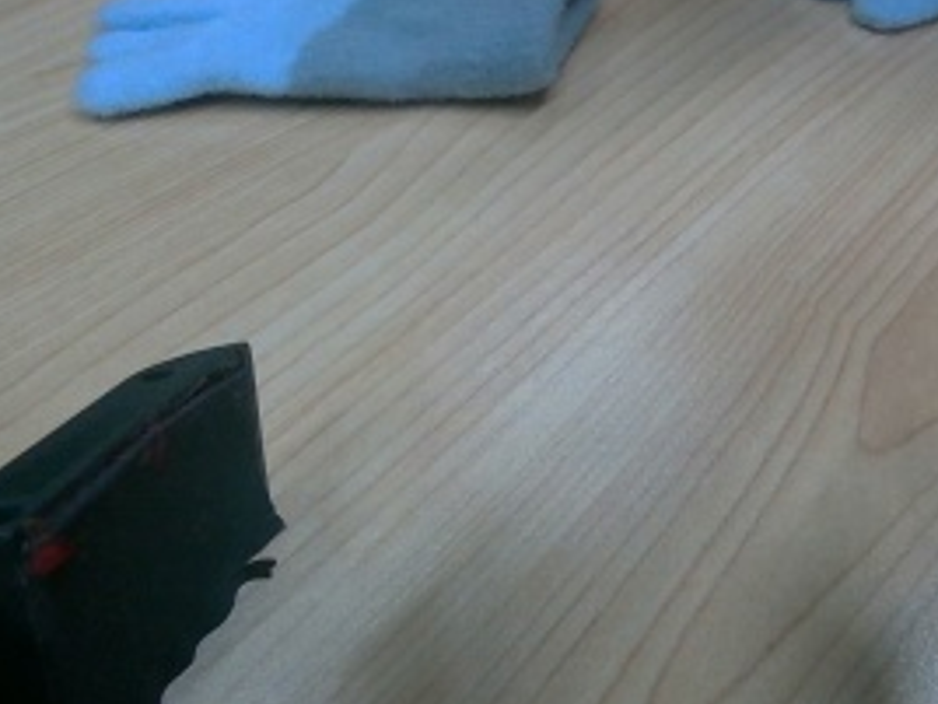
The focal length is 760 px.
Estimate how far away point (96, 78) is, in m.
0.191
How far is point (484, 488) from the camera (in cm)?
12.5
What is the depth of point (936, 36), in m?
0.204
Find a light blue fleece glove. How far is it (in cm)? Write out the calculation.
Position in the image: (372, 26)
Edge pixels: (100, 34), (593, 13)
Apparent size = sqrt((593 - 100)^2 + (34 - 13)^2) = 493 px
True size ≈ 13.6 cm
Depth = focal length * true size / apparent size = 760 * 13.6 / 493 = 21.0 cm
